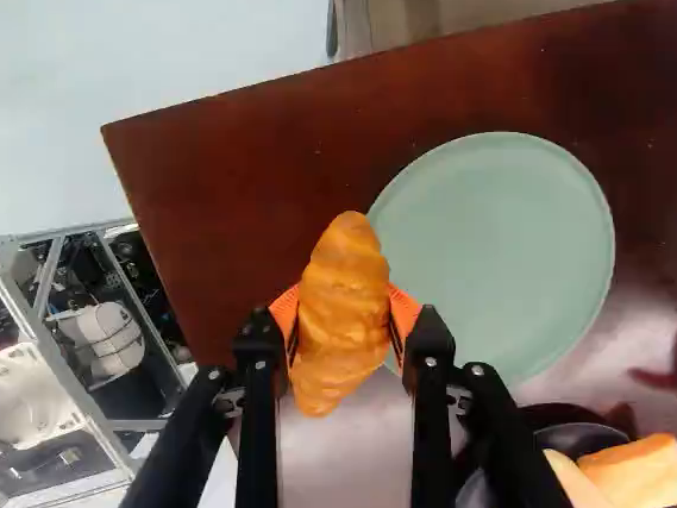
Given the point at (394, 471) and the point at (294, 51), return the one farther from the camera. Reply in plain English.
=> Looks like the point at (294, 51).
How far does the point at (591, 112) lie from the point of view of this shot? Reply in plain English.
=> Around 10.0 inches.
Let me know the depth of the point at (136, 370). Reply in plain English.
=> I'd say 28.8 inches.
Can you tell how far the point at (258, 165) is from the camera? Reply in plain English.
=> Estimated at 9.9 inches.
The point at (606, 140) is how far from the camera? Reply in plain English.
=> 10.3 inches from the camera.
